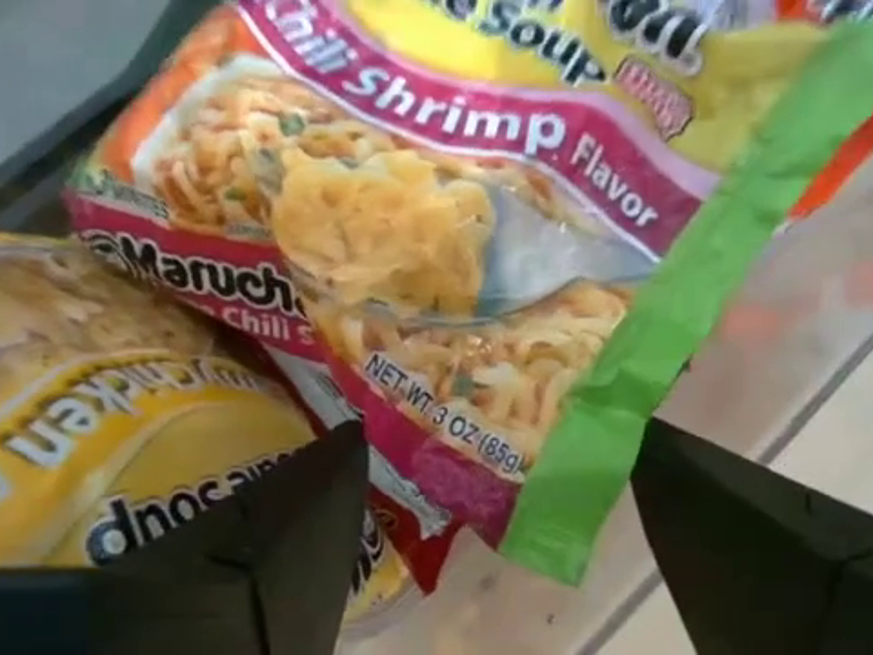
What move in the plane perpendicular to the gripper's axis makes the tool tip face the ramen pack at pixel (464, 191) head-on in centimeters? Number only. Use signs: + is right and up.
-1, +4
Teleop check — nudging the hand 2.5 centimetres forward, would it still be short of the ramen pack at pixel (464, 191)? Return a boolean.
False
